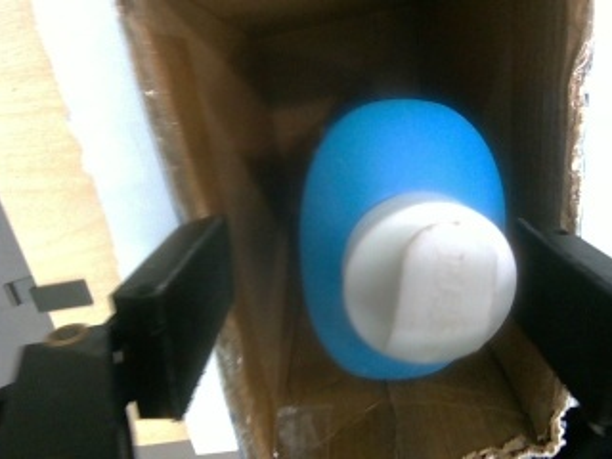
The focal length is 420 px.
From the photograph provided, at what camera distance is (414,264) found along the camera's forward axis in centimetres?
6.7

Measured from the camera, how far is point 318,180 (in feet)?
0.33

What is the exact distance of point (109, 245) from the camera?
1.010 ft

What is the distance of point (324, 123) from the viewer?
0.824ft

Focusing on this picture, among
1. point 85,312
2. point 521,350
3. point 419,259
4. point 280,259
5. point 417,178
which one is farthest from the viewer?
point 85,312

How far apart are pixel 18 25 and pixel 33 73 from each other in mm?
28

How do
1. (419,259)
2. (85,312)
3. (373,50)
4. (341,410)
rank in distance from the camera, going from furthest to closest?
(85,312), (373,50), (341,410), (419,259)

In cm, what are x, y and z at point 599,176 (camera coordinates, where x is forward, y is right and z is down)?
(25.2, 18.6, -3.3)

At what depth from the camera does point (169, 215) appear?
0.28 metres

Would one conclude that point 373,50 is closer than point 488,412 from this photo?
No

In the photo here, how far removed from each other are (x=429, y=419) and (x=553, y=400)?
0.04m

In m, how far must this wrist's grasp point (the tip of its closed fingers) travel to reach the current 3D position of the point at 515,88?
0.07

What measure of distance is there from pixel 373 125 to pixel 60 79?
244mm

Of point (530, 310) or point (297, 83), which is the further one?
point (297, 83)

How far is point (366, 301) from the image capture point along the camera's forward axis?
0.243 feet

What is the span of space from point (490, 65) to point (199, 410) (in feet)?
1.04

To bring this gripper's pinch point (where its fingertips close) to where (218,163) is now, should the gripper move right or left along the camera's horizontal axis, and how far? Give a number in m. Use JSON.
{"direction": "left", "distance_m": 0.042}

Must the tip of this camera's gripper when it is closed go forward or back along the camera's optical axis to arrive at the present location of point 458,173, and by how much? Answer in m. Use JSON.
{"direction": "back", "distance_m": 0.022}

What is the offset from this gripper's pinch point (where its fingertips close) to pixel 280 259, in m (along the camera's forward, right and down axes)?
(0.090, -0.028, 0.007)

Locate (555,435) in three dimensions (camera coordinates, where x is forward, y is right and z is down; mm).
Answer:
(120, 75, 62)

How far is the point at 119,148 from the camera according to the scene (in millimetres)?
272

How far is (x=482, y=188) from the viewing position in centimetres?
9.3

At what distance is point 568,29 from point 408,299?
0.235 ft

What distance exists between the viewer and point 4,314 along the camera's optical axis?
3.606ft

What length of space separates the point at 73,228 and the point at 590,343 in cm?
32.2

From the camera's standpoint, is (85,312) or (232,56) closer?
(232,56)

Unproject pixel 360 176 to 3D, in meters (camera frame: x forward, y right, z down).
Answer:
(0.092, 0.012, -0.012)
